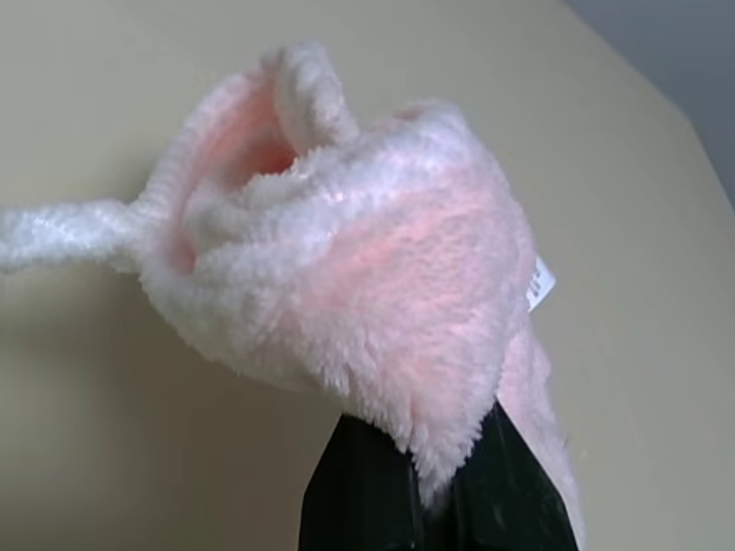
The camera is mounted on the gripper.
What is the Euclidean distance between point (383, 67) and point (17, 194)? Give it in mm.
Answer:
321
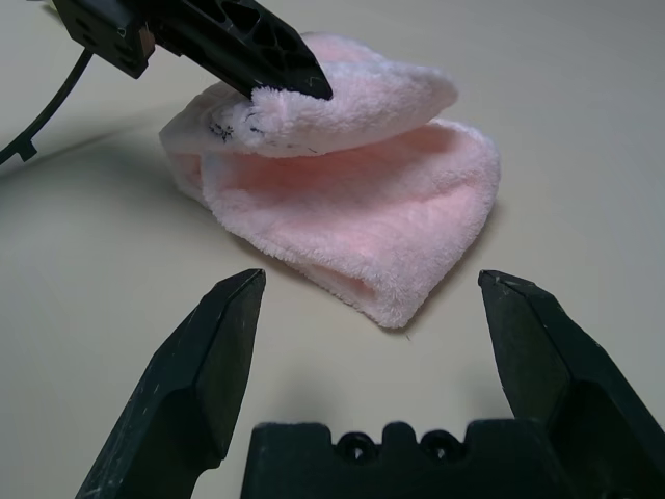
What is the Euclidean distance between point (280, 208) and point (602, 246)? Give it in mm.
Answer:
186
